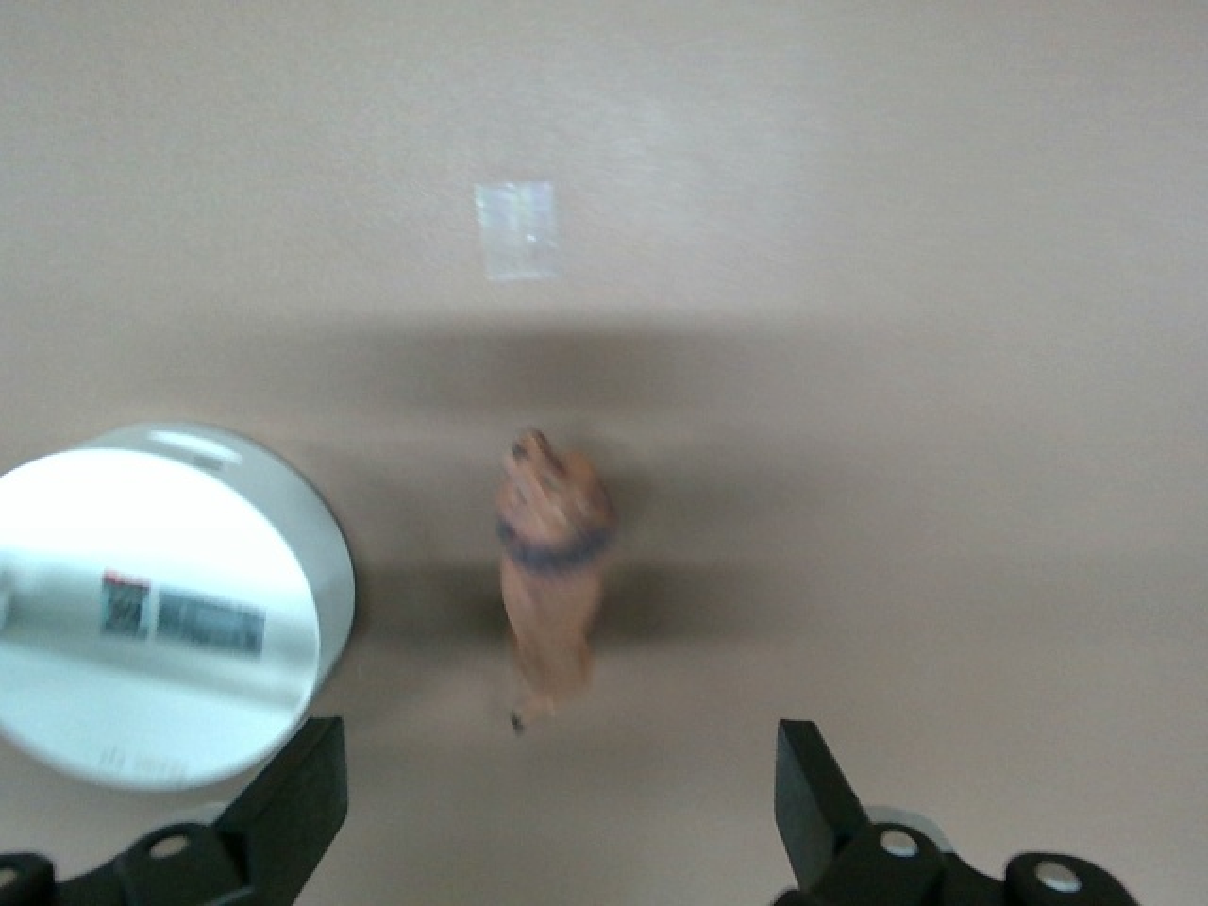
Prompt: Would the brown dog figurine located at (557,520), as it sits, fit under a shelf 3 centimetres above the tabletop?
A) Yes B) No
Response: B

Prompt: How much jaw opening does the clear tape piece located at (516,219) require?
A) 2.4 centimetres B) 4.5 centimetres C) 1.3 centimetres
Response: A

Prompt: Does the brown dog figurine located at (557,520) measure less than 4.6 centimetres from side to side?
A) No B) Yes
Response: B

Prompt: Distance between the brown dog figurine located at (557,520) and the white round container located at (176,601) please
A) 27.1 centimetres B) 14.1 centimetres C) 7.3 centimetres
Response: B

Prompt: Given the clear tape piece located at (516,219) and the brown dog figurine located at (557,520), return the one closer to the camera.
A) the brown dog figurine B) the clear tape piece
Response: A

